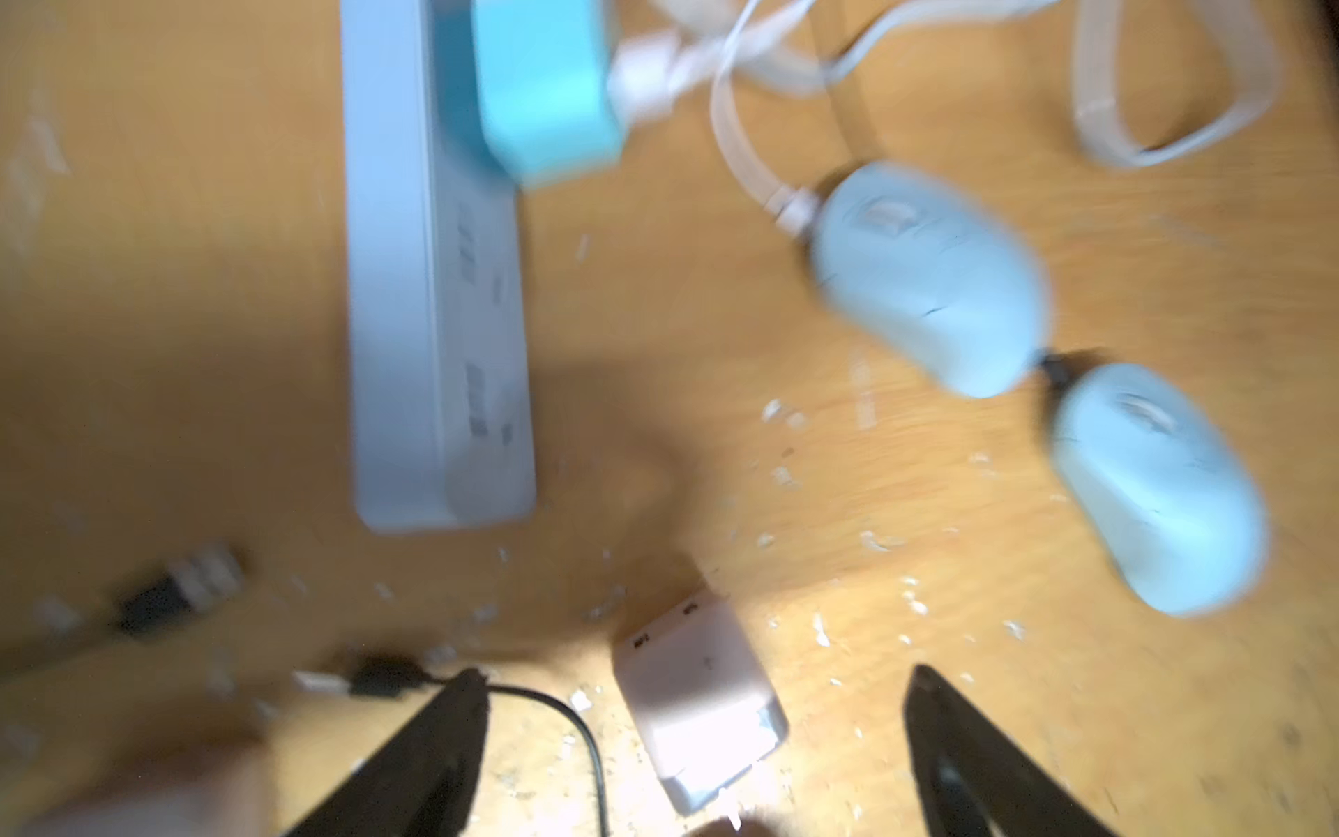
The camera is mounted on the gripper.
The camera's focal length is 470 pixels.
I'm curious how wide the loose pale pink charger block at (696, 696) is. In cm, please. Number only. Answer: 4
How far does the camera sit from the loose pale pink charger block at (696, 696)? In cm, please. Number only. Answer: 13
